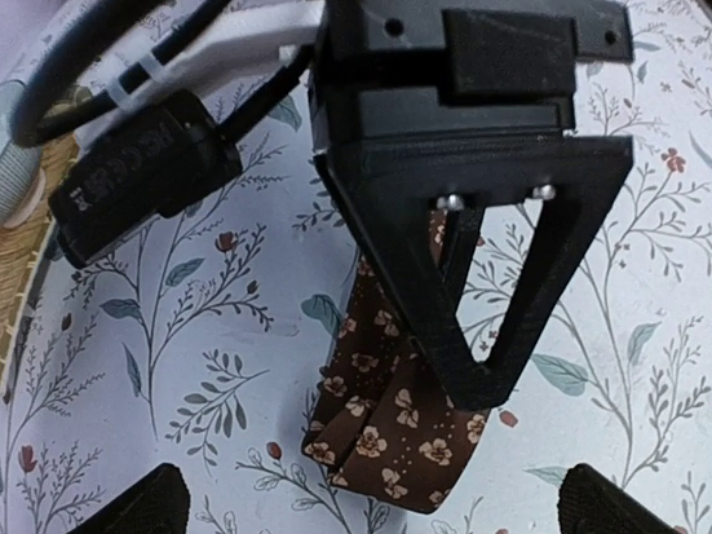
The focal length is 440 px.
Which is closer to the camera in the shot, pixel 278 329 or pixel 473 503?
pixel 473 503

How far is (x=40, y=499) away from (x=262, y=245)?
0.601 feet

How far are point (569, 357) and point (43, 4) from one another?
25.73 inches

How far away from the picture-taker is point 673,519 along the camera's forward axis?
13.4 centimetres

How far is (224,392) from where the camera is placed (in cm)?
18.4

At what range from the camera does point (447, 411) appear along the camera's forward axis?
13.5cm

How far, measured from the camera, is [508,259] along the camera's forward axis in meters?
0.194

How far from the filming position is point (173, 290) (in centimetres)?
20.8

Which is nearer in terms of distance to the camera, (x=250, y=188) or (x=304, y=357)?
(x=304, y=357)

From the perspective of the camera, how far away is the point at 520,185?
85mm

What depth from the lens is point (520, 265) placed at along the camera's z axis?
19.3 cm

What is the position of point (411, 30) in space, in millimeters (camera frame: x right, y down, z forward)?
(9, -40, 67)

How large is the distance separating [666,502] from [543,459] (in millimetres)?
64

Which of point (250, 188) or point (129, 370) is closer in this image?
point (129, 370)

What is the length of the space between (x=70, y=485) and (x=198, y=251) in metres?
0.140

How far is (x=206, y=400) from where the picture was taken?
18.3cm

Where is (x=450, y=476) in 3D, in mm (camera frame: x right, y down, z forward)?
(30, 68, 129)
